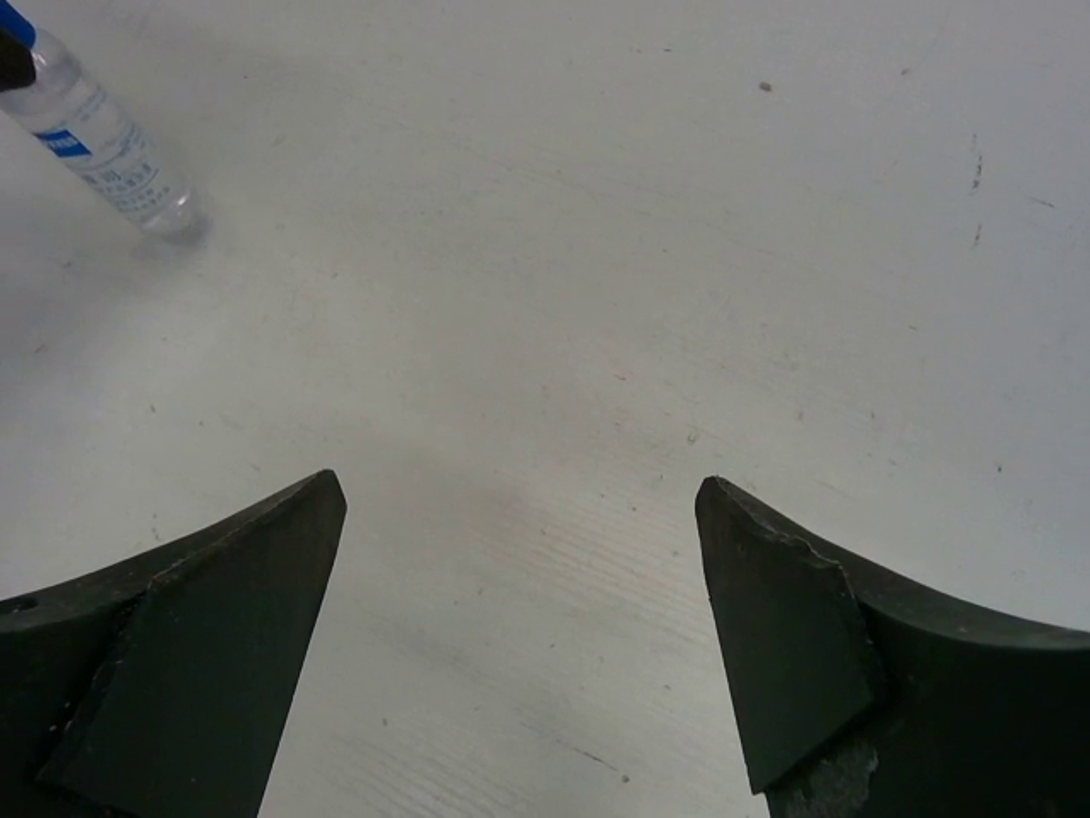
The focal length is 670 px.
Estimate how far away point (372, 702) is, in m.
0.249
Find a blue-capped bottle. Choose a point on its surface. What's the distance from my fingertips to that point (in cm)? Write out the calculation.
Where the fingertips would meet: pixel (517, 493), depth ≈ 14.9 cm
Blue-capped bottle: pixel (46, 92), depth ≈ 22.9 cm
Ahead = object depth − fingertip depth = 22.9 − 14.9 = 8.0 cm
Right of the fingertips ≈ -16.7 cm
Down from the fingertips ≈ -13.0 cm
Distance = √(ahead² + right² + down²) = √(8.0² + (-16.7)² + (-13.0)²) = 22.6 cm
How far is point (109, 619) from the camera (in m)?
0.073
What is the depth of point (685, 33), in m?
0.357
